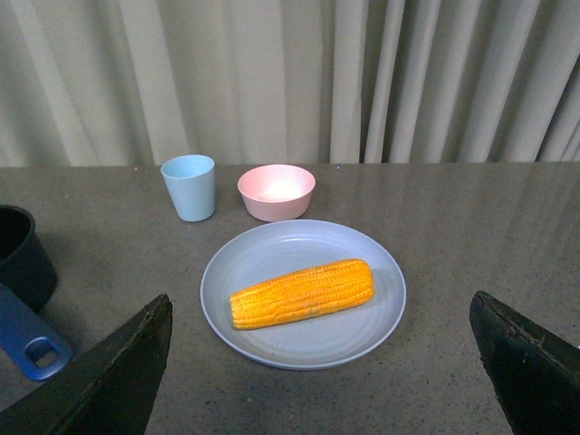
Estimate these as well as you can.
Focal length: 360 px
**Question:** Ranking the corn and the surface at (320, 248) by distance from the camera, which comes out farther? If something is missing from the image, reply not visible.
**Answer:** surface at (320, 248)

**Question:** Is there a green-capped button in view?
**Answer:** No

